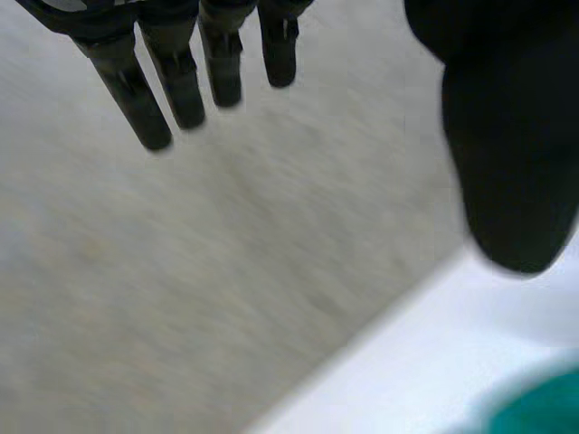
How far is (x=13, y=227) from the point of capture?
55.5 centimetres

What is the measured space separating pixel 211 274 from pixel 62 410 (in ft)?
0.981

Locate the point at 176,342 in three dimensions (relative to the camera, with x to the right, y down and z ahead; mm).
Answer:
(-191, 206, 594)

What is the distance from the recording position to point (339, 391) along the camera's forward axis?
0.574 metres

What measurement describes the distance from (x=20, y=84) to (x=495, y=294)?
84.7 cm

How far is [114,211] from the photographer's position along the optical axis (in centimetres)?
59.7

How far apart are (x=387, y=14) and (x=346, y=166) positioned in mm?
391

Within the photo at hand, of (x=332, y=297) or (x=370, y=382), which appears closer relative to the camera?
(x=370, y=382)

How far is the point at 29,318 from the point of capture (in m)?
0.543

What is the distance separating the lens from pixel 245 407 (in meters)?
0.610

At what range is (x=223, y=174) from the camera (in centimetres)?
65.8

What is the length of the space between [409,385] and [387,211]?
0.359 metres

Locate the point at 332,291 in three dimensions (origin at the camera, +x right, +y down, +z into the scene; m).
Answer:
(0.081, 0.138, 0.683)

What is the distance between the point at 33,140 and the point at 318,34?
0.580 meters

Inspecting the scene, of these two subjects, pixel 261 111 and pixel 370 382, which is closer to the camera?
pixel 370 382

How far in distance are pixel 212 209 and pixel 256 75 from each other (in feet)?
0.936

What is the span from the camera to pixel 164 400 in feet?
1.893

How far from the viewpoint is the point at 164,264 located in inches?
23.91

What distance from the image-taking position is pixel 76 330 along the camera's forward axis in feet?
1.829

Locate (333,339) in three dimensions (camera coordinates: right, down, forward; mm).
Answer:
(81, 226, 670)
